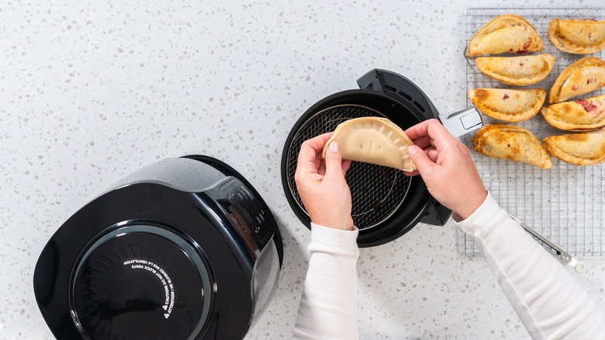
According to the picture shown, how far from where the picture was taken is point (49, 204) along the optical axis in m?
0.80

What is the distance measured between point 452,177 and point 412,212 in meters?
0.15

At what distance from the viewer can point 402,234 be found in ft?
2.19

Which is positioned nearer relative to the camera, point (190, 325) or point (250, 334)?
point (190, 325)

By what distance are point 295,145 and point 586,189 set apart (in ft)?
1.85

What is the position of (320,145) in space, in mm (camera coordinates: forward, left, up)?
(603, -27, 36)

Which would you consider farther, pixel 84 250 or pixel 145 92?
pixel 145 92

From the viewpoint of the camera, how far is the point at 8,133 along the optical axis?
797 mm

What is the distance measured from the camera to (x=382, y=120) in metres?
0.62

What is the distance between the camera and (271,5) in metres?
0.77

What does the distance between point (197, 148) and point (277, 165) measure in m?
0.16

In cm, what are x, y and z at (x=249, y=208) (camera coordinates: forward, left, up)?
(62, 8, -6)

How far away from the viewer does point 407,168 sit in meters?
0.63

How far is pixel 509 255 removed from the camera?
1.84 ft

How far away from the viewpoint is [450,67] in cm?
78

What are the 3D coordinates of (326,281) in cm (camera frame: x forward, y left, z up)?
(53, -3, -14)

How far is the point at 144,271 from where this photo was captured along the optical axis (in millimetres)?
491

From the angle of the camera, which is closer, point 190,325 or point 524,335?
point 190,325

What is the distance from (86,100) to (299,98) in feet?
1.33

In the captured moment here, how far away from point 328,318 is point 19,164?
26.5 inches

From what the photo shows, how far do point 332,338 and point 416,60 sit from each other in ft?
1.72
